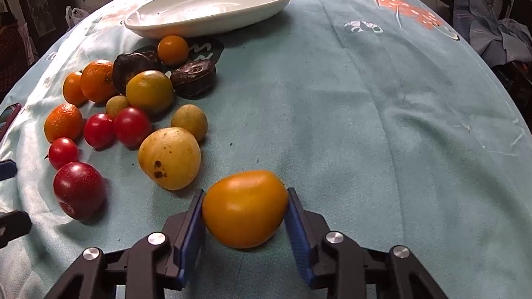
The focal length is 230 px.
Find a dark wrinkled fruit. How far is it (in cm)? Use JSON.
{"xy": [194, 79], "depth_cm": 18.3}
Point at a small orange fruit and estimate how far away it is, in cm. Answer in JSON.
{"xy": [96, 86], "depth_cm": 19.4}
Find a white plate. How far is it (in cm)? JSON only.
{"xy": [219, 6], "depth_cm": 33.5}
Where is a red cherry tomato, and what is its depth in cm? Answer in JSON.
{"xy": [132, 123], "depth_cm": 15.4}
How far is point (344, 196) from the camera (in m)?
0.120
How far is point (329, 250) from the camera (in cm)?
7.1
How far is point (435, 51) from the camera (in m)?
0.206
